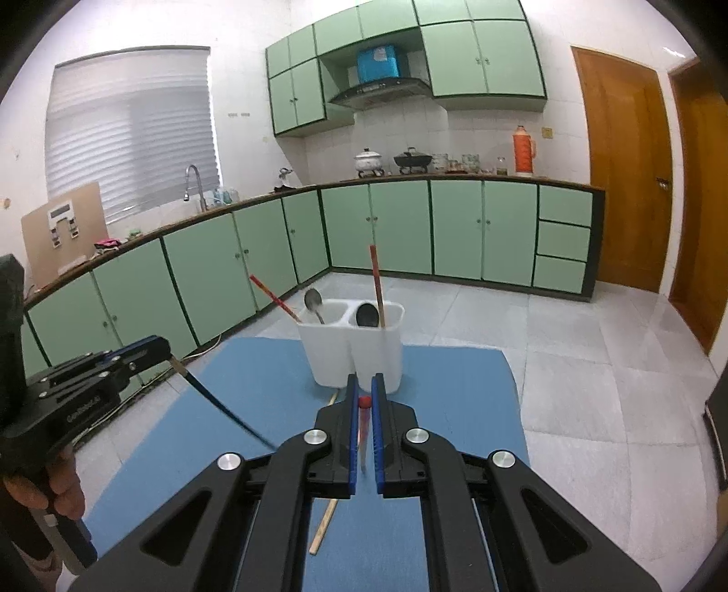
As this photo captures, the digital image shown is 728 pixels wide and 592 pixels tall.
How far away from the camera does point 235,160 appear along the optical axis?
6.443ft

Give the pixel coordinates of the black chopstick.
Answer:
(223, 410)

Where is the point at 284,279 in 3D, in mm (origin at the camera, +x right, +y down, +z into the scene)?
(-598, -228, 2014)

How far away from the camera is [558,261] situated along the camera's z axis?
149.6cm

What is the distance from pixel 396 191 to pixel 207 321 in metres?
1.544

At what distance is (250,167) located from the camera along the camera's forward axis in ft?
6.932

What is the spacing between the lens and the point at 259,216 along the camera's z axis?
1.711 m

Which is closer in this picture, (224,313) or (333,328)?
(333,328)

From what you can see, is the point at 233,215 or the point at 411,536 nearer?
the point at 411,536

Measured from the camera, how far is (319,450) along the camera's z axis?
0.232 feet

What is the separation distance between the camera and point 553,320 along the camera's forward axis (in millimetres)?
1390

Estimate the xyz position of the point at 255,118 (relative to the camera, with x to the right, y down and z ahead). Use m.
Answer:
(-1.016, -1.776, 1.998)

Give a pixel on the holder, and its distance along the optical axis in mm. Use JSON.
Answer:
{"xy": [351, 351], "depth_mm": 397}

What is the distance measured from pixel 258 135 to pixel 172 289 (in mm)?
1719

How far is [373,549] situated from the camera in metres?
0.205

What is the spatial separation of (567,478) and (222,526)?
1.014 meters

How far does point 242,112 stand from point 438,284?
7.506 feet

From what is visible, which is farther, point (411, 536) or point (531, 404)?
point (531, 404)

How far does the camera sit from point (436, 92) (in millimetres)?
1443
